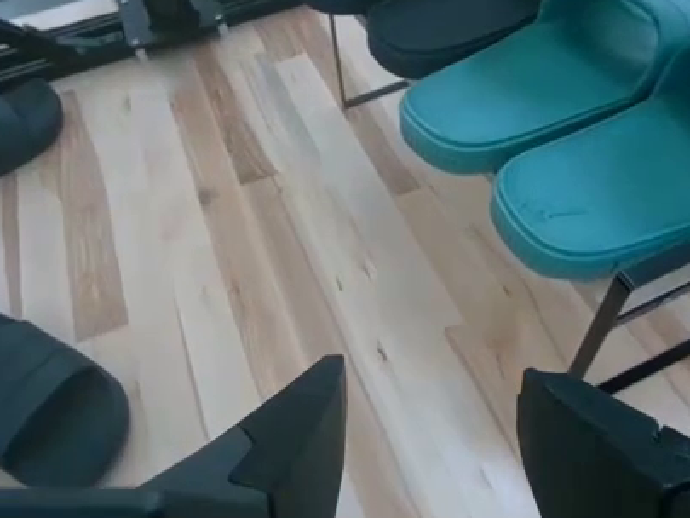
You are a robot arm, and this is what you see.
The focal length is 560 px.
1. If the image were cropped to keep only x < width / 2, would the black slide near 26,399 be cut out?
Options: yes | no
no
2. If the arm must approach the teal slide near 571,70 from the side without crossing over the black slide near 26,399 in the image, should it come from the right or left?
Options: right | left
right
3. If the teal slide near 571,70 slid sideways at a constant speed, which way, left or right, would get it out of the photo sooner?
Options: left | right
right
